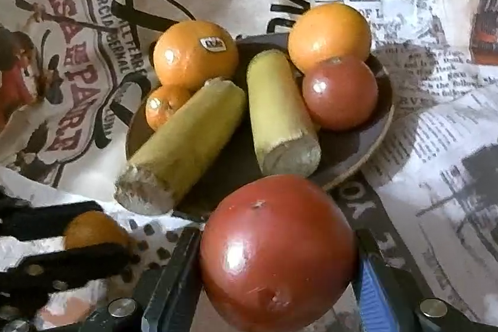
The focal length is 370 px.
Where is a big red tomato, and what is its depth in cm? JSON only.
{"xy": [279, 247], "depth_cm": 9.0}
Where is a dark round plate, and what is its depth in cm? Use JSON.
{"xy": [345, 151], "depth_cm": 21.5}
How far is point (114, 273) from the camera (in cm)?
15.6
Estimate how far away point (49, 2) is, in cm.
30.7
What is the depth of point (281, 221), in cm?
9.3
